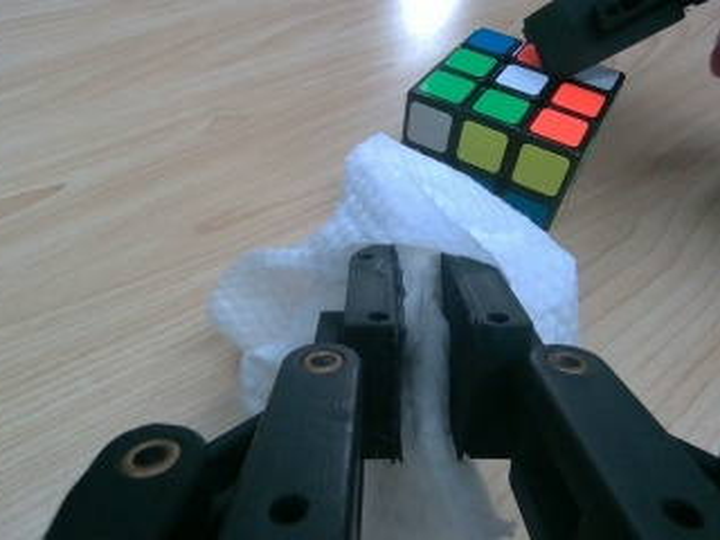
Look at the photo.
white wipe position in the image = (390, 226)
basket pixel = no basket in this image
